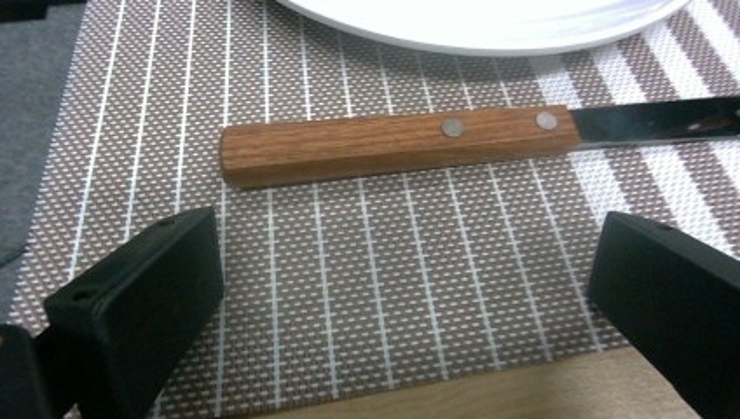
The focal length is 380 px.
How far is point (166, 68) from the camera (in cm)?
12.7
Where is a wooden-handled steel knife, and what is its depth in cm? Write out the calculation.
Pixel: (397, 145)
Endpoints: (478, 109), (482, 163)
Size in the image = sqrt((482 - 478)^2 + (163 - 109)^2) = 54 px
Physical size: about 1.5 cm
Distance from the camera = focal length * physical size / size in the image = 380 * 1.5 / 54 = 10.6 cm
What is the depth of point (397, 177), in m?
0.111
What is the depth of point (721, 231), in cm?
10.5
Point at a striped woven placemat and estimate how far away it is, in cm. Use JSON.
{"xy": [349, 262], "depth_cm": 10.0}
